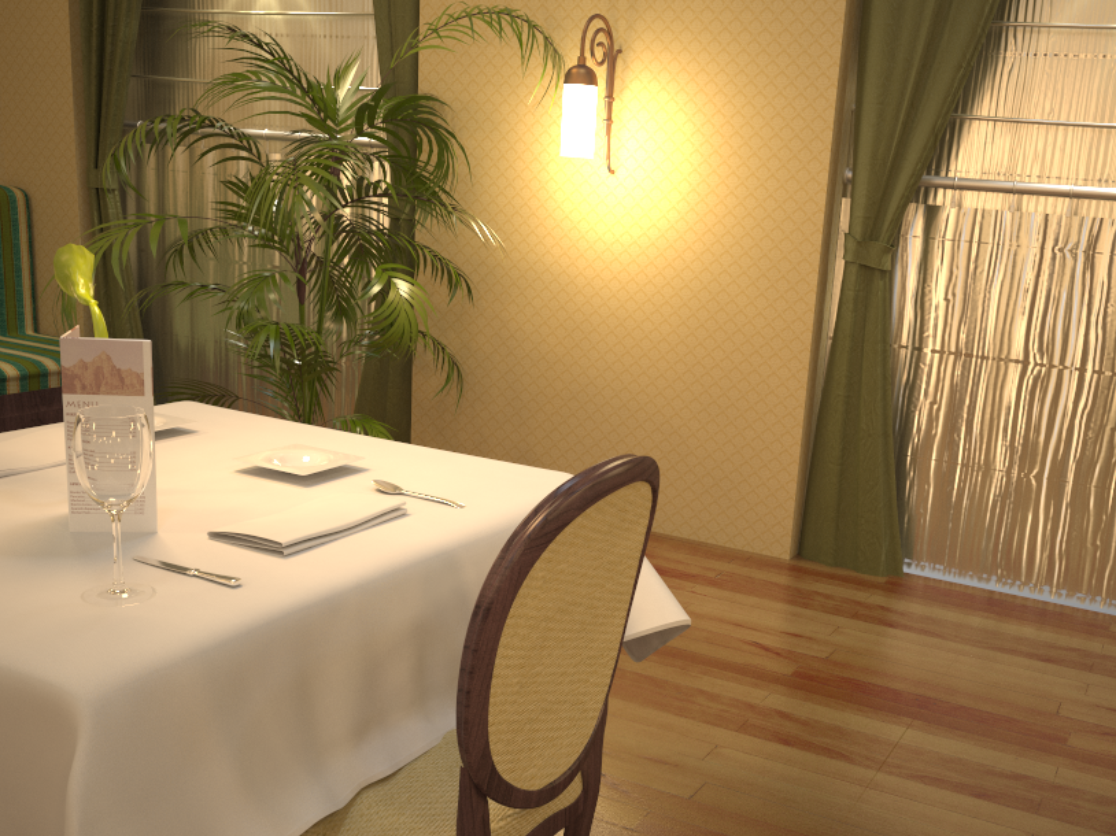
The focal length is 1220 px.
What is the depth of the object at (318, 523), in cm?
180.5
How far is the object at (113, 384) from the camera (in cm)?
170.1
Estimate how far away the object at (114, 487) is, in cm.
145.6
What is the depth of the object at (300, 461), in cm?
210.1
